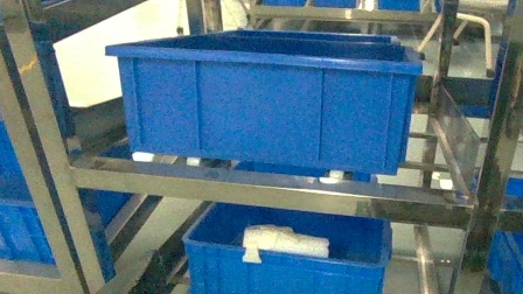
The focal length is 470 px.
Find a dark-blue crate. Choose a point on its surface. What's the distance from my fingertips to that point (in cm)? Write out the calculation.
Where the fingertips would meet: at (363, 268), depth ≈ 10.0 cm
Dark-blue crate: at (209, 97), depth ≈ 71.2 cm
Ahead = object depth − fingertip depth = 71.2 − 10.0 = 61.2 cm
Right of the fingertips ≈ -17.9 cm
Down from the fingertips ≈ -12.0 cm
Distance = √(ahead² + right² + down²) = √(61.2² + (-17.9)² + (-12.0)²) = 64.9 cm
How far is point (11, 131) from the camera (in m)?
0.753
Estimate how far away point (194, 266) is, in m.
0.991
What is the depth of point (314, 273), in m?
0.945
